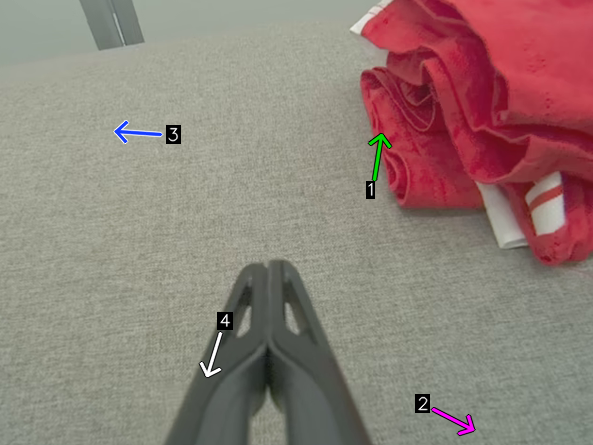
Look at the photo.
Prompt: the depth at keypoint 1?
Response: 23.2 centimeters

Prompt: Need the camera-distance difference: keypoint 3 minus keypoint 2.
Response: 12.5 centimeters

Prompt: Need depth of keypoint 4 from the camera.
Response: 7.2 centimeters

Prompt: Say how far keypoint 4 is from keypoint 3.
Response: 23.3 centimeters

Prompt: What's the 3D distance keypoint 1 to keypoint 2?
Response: 13.7 centimeters

